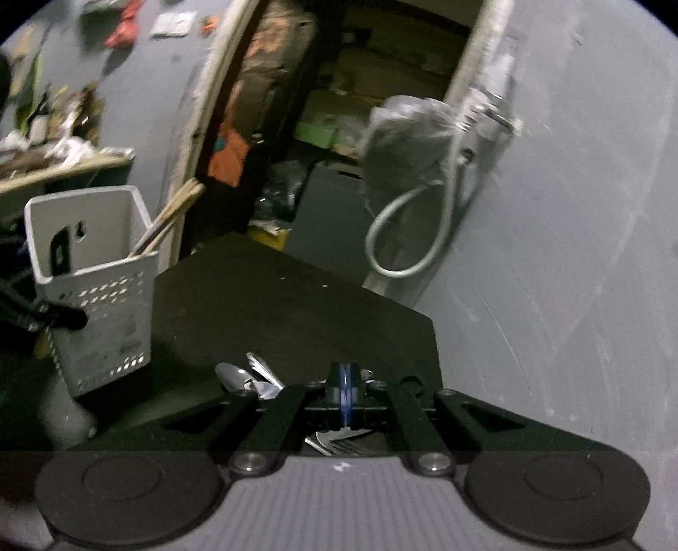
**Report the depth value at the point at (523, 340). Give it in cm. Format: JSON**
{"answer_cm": 31.8}

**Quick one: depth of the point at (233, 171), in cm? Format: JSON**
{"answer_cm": 164.0}

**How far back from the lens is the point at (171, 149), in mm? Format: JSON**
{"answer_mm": 847}

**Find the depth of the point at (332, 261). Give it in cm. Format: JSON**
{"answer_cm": 130.5}

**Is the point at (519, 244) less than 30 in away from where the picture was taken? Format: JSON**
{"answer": true}

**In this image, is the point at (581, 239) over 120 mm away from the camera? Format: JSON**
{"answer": true}

